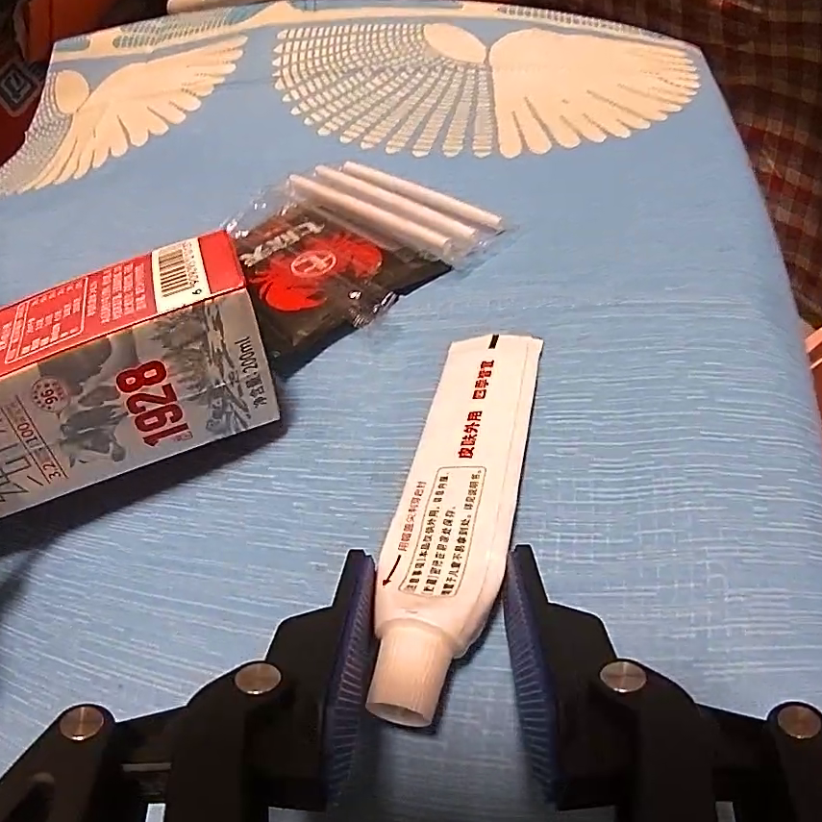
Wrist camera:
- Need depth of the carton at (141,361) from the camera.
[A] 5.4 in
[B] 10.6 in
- A
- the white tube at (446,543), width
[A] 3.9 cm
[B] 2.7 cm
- B
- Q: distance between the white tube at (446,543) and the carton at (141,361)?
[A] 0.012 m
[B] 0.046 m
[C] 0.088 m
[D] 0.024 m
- C
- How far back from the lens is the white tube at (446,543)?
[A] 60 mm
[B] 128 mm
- B
